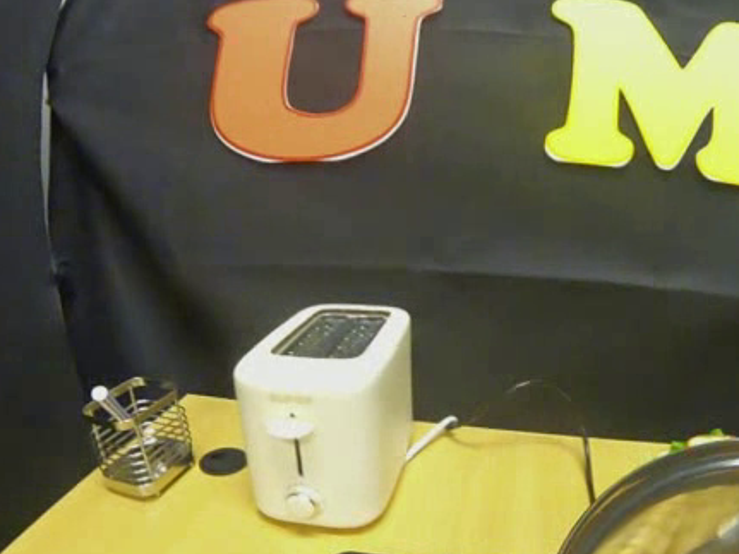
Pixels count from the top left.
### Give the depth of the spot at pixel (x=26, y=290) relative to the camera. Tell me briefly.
Somewhere near 69.5 cm.

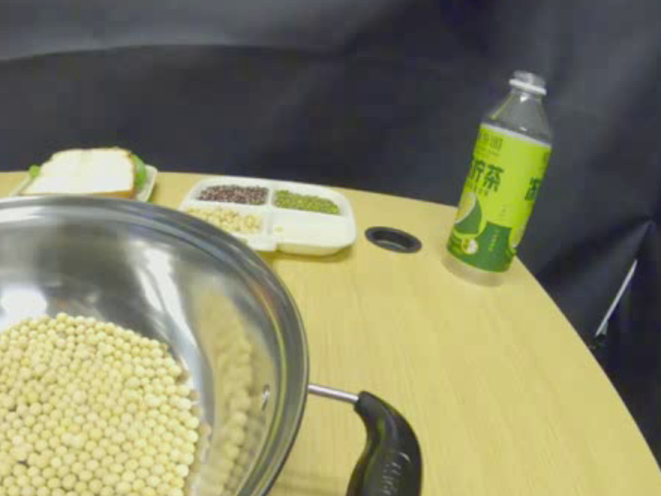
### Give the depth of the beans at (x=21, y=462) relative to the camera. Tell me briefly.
Somewhere near 14.5 cm.

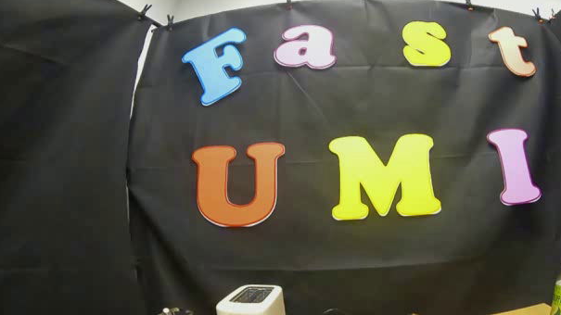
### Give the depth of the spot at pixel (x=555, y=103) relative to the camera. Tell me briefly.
Somewhere near 74.7 cm.

